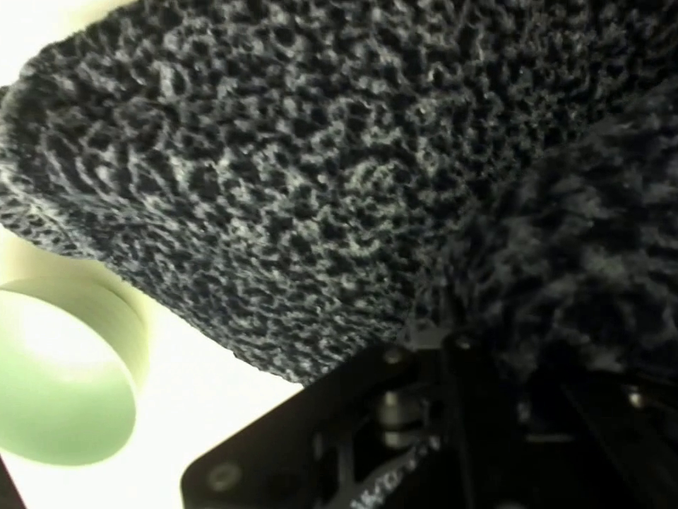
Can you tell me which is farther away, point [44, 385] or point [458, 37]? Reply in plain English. The more distant is point [44, 385].
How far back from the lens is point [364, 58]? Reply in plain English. Close to 24.8 centimetres.
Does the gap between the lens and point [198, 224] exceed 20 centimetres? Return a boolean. True
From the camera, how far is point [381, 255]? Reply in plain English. Depth: 28.1 centimetres.
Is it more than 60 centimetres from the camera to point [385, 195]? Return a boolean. False
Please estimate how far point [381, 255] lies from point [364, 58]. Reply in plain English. roughly 10.1 centimetres
